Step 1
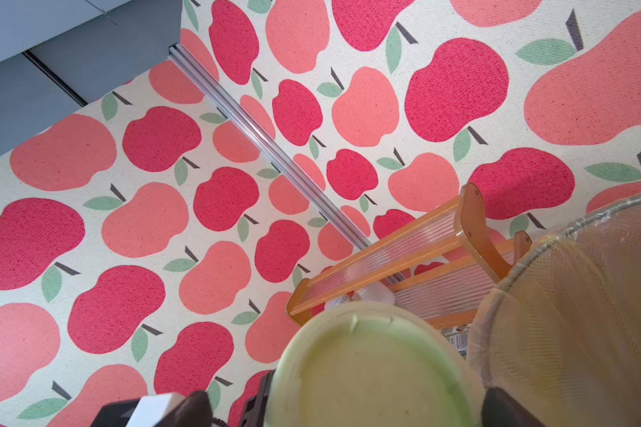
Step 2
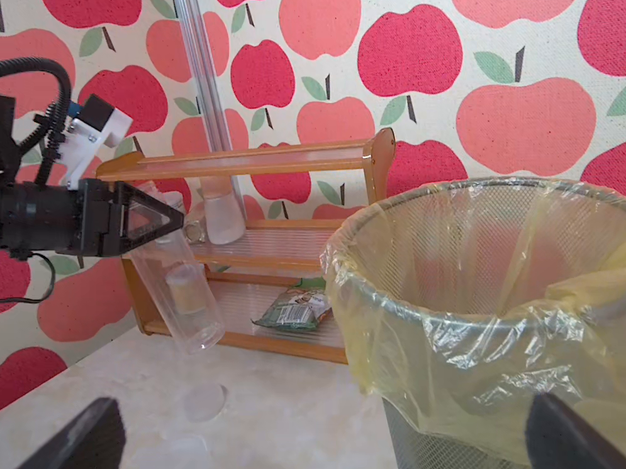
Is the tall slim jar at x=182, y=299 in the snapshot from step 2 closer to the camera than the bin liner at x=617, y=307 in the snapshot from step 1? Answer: no
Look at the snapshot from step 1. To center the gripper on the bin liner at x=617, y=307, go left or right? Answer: right
